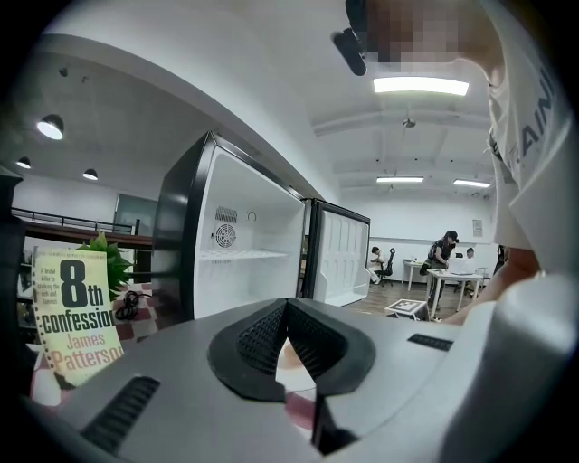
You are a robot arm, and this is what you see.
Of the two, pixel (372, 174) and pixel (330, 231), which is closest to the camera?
Pixel (330, 231), it seems.
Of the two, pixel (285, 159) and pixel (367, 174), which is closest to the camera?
Pixel (285, 159), it seems.
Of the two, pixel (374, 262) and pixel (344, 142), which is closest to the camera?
Pixel (344, 142), it seems.
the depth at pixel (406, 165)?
It's roughly 2.77 meters from the lens.
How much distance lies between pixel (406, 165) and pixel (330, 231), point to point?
Somewhere around 4.24 meters.
